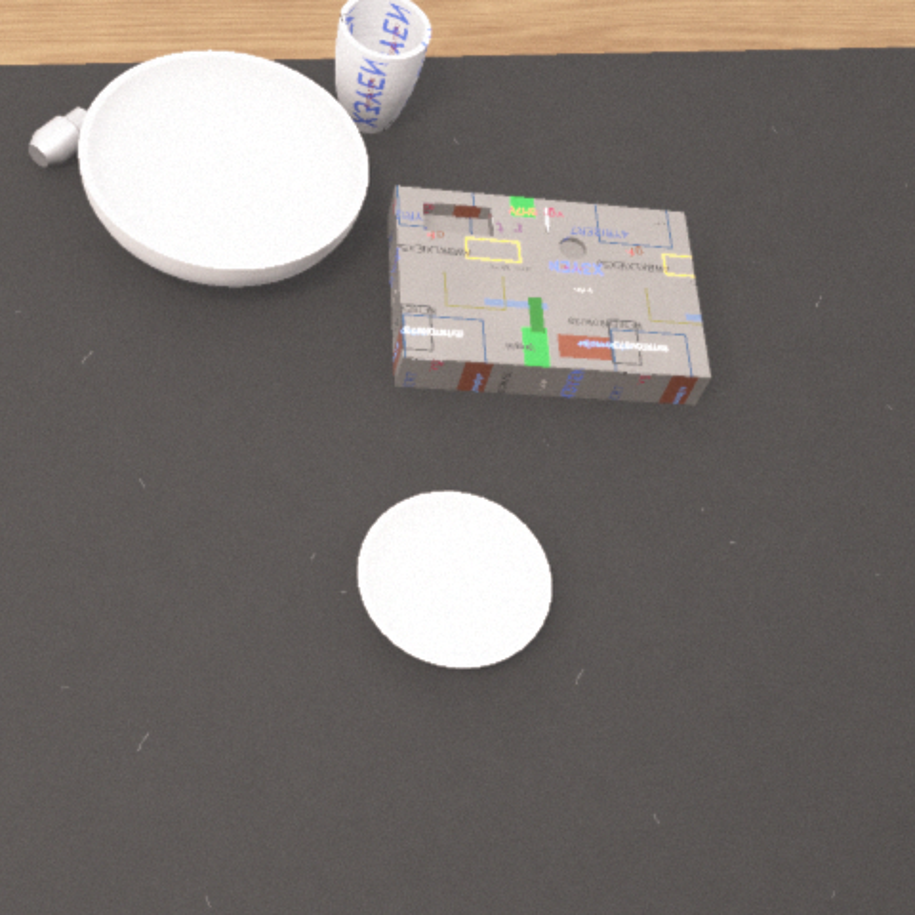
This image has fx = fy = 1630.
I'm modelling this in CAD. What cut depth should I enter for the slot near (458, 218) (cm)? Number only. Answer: 0.9
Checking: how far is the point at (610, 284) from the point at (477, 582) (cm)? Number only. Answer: 17.4
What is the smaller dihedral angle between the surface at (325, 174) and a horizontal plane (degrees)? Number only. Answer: 42
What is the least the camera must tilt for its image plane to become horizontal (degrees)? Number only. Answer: 33
